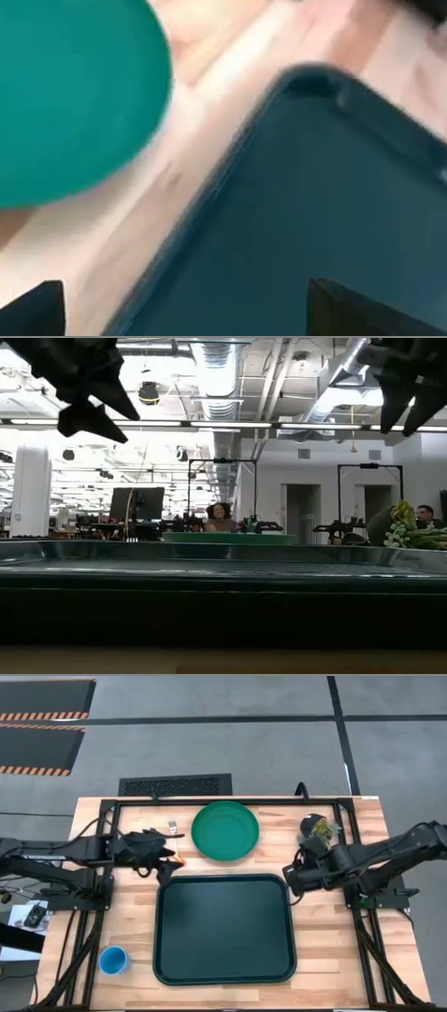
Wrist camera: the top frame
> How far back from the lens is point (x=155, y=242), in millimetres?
The estimated depth of point (x=155, y=242) from the camera is 328 millimetres.
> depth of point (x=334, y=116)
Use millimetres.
From the lens, point (x=334, y=116) is about 467 millimetres away.
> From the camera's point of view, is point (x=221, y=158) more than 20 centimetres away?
yes
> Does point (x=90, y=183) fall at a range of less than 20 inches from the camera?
yes
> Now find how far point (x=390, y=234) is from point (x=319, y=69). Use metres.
The distance separating point (x=319, y=69) and point (x=390, y=234) is roughly 0.149 metres.
